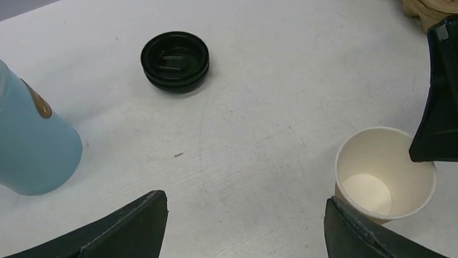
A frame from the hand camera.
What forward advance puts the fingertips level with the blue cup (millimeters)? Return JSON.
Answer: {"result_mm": 153}
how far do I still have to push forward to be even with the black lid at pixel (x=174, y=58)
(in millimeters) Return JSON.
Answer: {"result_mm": 328}
